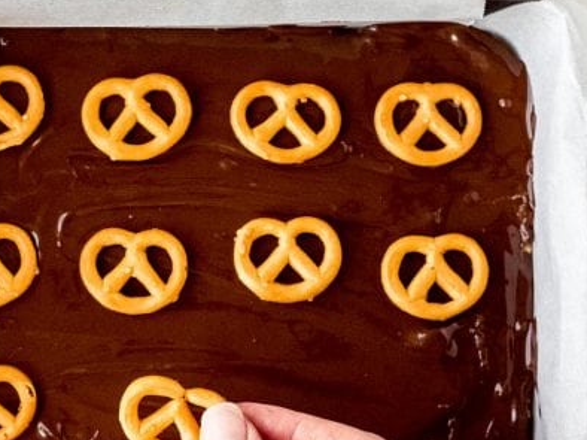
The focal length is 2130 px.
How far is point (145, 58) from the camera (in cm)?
69.2
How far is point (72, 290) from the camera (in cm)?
68.2
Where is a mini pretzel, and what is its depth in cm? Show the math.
Pixel: (136, 117)
Endpoints: (82, 127), (189, 106)
Size in the image = √((189 - 82)² + (127 - 106)²) = 109 px
Real size ≈ 3.5 cm
Distance = focal length · real size / size in the image = 2130 · 3.5 / 109 = 68.4 cm
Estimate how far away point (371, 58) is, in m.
0.692
